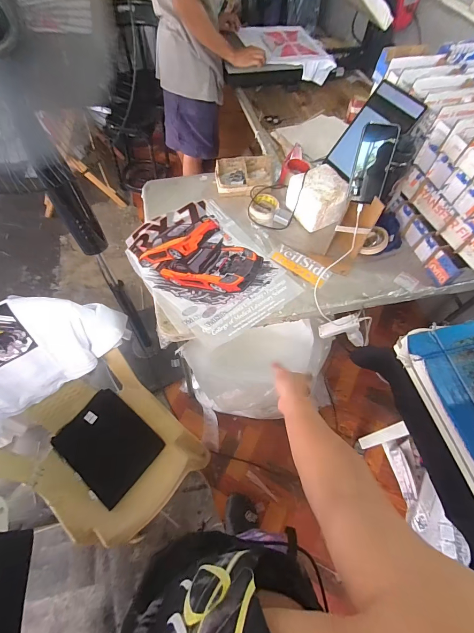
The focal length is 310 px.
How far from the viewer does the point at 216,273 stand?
87.0cm

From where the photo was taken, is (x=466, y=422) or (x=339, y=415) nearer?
(x=466, y=422)

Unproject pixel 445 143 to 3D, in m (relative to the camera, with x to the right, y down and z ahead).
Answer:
(0.515, -0.426, 0.763)

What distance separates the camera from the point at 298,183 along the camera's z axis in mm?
912

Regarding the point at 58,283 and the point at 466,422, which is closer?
the point at 466,422

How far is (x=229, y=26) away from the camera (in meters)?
1.535

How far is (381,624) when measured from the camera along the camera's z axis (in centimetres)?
18.5

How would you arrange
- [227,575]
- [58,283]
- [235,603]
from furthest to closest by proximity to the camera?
[58,283] > [227,575] > [235,603]

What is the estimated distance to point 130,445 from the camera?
94.3cm

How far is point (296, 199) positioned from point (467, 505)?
80.1cm

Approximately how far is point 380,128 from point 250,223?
0.418 meters

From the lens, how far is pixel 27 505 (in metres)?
1.199

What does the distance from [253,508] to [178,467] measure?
521mm

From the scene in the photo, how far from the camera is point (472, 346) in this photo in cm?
56.9

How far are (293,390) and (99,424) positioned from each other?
0.687 metres

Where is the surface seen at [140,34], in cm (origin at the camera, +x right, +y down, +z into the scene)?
(-64.8, -190.0, 208.1)

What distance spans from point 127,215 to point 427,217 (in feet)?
6.256

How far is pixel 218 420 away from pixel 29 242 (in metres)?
1.691

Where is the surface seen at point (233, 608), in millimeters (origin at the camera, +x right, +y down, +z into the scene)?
(-3, 239, 253)

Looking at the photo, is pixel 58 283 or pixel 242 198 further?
pixel 58 283

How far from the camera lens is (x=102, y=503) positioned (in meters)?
0.868

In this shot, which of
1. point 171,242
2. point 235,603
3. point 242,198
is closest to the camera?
point 235,603

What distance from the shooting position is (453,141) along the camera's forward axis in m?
0.738
